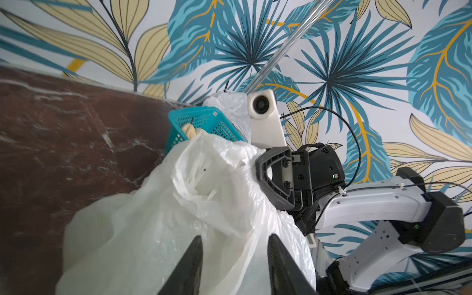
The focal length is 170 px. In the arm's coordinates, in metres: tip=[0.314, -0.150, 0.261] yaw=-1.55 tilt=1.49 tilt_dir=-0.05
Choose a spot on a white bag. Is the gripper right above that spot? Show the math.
White bag: at (236, 219)
Going straight down, the gripper lands: below the picture
Offset right in the picture ≈ 0.013 m
Offset up in the picture ≈ 0.025 m
Picture right, in the arm's axes = (cos(yaw), sin(yaw)) = (cos(-1.55), sin(-1.55)) = (0.021, -1.000)
Picture up, in the arm's axes = (-sin(yaw), cos(yaw)) = (1.000, 0.021)
Move = offset right × picture right + offset up × picture up = 0.013 × (0.021, -1.000) + 0.025 × (1.000, 0.021) = (0.025, -0.012) m
Goal = tip + move = (0.314, -0.150) + (0.025, -0.012) = (0.339, -0.162) m
Distance to move = √(0.025² + (-0.012)²) = 0.028 m
Lined up (within 0.02 m)? 0.028 ≥ 0.02, so no
